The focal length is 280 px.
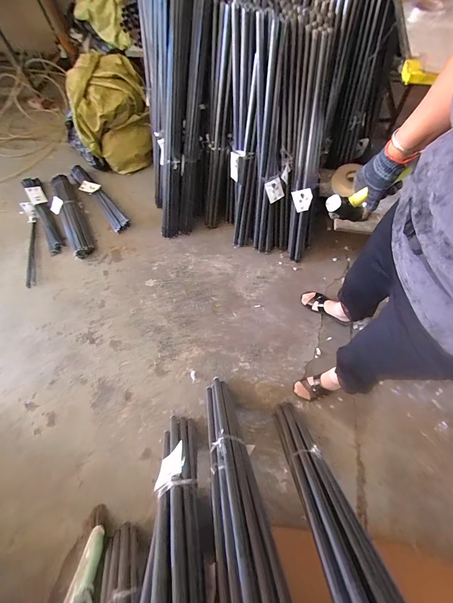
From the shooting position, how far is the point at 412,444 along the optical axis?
1.053 m

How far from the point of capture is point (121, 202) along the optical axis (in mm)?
1564

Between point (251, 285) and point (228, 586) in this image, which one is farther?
point (251, 285)

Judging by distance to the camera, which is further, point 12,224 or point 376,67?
point 12,224

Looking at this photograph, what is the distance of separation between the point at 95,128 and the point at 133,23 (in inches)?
19.06

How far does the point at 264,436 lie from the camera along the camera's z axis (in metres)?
1.059

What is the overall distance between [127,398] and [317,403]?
74.8 cm

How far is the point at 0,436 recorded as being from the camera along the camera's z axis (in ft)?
3.710

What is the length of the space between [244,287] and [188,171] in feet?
1.904

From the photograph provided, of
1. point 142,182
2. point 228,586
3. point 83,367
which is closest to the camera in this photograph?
point 228,586

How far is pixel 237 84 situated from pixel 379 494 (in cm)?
154.1

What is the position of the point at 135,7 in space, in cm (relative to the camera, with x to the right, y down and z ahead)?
(-38.6, -126.3, 116.9)

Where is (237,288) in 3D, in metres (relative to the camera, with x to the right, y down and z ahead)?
(0.059, -0.063, 1.326)

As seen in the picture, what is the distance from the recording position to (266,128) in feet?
3.365

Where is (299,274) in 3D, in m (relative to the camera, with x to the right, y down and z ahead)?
(0.357, -0.131, 1.332)

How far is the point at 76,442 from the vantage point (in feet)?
3.551

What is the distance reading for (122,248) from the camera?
144.2 centimetres

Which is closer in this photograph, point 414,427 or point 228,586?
point 228,586

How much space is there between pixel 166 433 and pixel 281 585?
0.660 m

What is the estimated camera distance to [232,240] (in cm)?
140.0

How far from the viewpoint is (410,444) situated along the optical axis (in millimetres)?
1053

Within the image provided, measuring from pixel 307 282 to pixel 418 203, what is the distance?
1016 mm

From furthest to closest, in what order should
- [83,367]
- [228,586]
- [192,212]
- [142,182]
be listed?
[142,182], [192,212], [83,367], [228,586]
